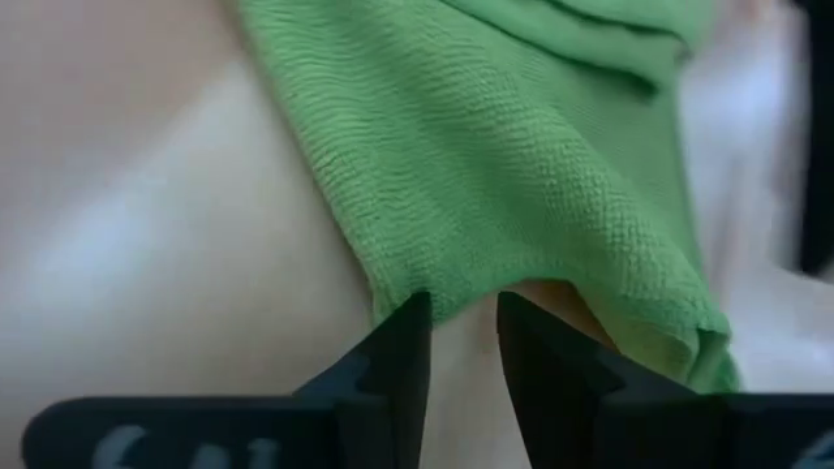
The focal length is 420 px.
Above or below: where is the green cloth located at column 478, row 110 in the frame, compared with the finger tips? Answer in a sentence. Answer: In the frame, the green cloth located at column 478, row 110 is above the finger tips.
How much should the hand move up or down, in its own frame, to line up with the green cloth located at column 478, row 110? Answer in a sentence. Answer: Offset is 49 mm up.
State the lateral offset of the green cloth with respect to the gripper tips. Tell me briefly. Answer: 5 mm to the right, more or less.
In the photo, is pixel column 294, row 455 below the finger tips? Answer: Yes.
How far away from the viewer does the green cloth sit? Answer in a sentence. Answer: The depth is 112 mm.
